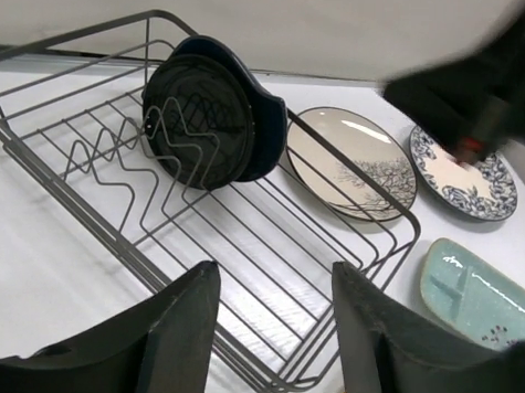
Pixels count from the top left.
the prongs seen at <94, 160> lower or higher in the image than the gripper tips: higher
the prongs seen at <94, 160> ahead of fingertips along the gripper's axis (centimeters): 27.9
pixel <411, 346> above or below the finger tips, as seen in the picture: below
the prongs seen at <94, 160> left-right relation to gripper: left
